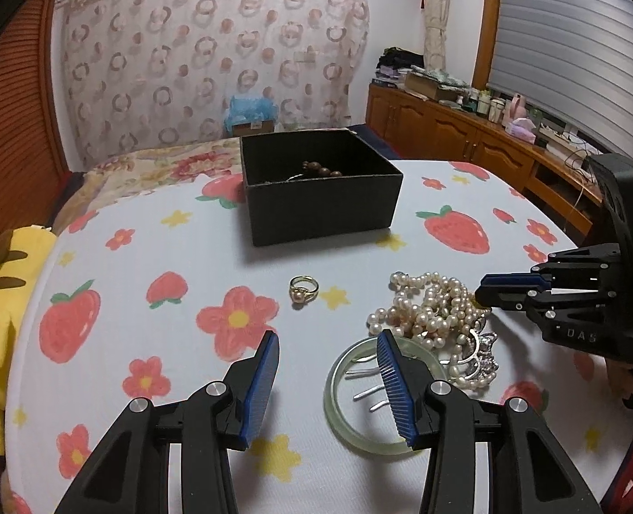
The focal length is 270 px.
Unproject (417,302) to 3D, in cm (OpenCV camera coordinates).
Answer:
(7.3, 3.2, 18.3)

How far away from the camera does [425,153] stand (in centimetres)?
160.1

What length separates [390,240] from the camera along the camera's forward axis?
0.237 m

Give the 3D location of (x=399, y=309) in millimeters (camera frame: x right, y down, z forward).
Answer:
(54, 34, 169)

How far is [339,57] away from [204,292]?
218.0cm

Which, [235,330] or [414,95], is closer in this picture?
[235,330]

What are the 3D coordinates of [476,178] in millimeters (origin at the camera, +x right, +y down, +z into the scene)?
(258, -132, 373)

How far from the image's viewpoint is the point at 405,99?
5.334 ft

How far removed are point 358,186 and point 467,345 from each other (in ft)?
0.465

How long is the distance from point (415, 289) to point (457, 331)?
4.8cm

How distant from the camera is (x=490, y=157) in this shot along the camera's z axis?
1.141m

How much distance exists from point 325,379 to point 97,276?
0.218 metres

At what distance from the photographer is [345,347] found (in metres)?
0.158

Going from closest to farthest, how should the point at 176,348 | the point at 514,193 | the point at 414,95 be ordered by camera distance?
the point at 176,348 → the point at 514,193 → the point at 414,95

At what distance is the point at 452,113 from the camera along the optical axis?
1.287 metres

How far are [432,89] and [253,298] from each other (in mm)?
1795

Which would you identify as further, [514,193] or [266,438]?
[514,193]

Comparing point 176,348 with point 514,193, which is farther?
point 514,193

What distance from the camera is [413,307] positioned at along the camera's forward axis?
6.44 inches

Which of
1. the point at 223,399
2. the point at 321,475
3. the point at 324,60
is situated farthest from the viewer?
the point at 324,60

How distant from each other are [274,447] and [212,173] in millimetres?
1021

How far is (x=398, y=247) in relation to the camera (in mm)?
230

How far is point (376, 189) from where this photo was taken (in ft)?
0.699
